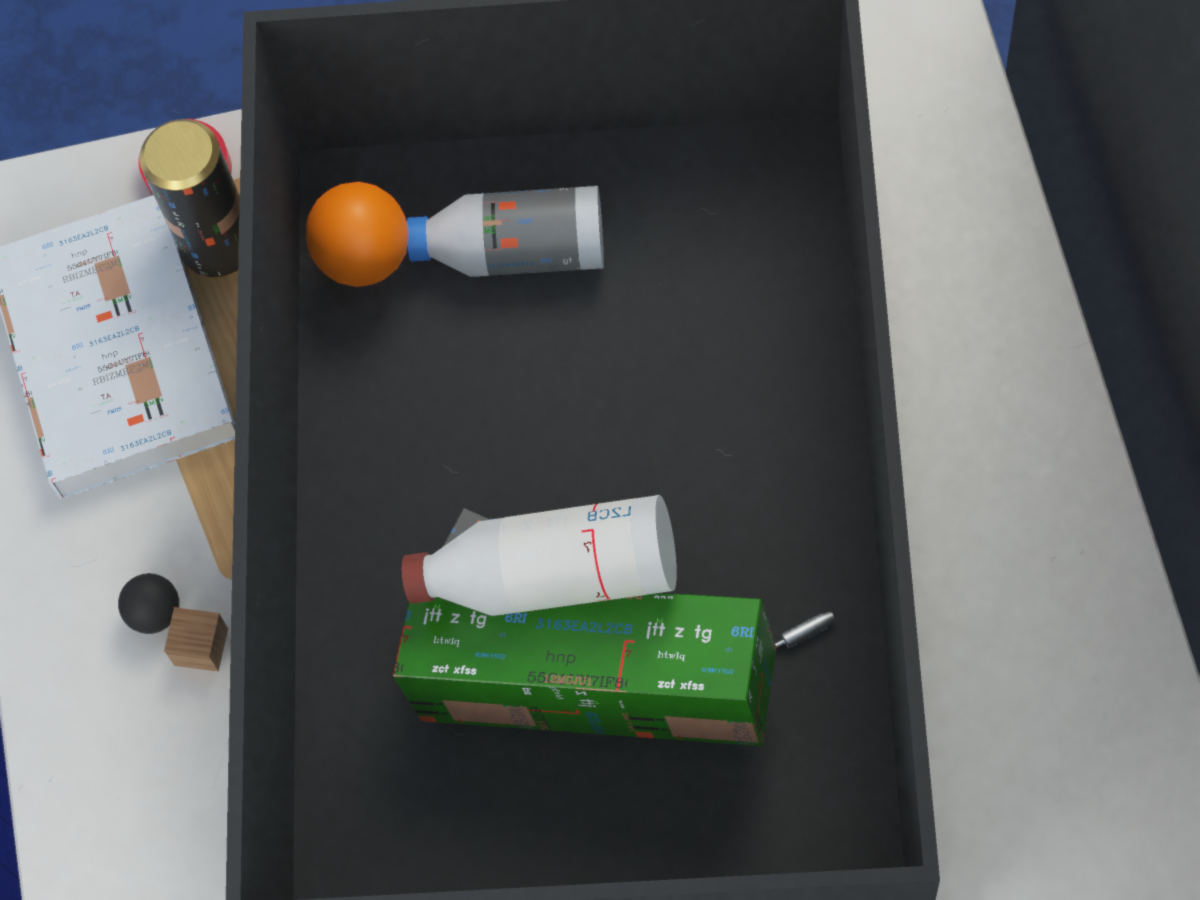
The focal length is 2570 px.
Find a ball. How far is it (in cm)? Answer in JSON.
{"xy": [148, 603], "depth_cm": 166.3}
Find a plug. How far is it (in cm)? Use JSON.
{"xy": [806, 630], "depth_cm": 165.2}
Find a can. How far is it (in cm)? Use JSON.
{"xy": [194, 194], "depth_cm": 168.7}
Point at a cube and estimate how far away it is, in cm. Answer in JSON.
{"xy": [196, 639], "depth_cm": 165.9}
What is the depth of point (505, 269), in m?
1.749
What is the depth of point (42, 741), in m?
1.671
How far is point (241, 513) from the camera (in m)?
1.540
